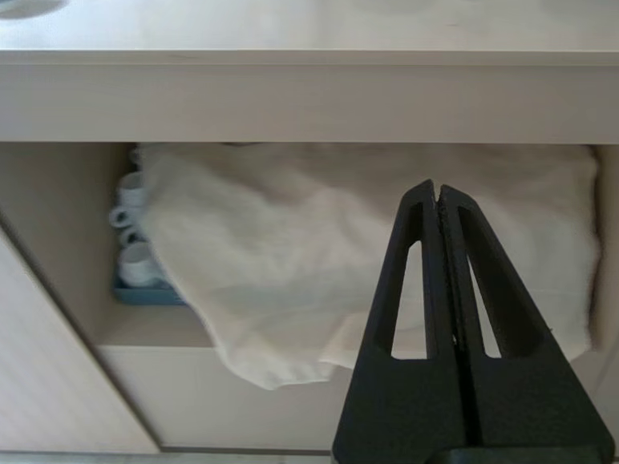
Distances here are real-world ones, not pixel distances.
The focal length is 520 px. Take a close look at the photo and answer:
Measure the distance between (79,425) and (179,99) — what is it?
0.78 meters

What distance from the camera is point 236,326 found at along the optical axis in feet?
2.74

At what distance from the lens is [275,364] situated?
32.88 inches

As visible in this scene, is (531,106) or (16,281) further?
(16,281)

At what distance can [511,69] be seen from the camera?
0.45 metres

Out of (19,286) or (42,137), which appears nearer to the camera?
(42,137)

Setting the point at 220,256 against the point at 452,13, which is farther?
the point at 220,256

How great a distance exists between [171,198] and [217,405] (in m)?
0.39

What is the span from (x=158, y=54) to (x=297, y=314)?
1.539 ft

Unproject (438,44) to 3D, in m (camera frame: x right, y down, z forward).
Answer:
(0.118, -0.171, 0.460)

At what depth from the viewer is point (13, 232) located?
71.4 cm

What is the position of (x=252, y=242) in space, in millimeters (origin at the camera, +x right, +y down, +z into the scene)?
(-81, 15, 812)

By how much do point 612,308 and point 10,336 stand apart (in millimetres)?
896

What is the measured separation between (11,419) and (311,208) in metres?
0.73

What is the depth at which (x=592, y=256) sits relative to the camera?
0.73 meters

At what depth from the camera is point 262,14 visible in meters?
0.54

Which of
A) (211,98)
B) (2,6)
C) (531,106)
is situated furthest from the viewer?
(2,6)

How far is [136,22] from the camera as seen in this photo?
55.1 centimetres

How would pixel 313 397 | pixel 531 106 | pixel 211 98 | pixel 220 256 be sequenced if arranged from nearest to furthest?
pixel 531 106, pixel 211 98, pixel 220 256, pixel 313 397

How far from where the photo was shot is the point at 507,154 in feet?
2.50

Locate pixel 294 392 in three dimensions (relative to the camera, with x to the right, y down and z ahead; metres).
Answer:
(-0.021, 0.275, 0.917)

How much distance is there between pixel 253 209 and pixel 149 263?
20.7 cm

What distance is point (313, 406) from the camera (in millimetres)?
943
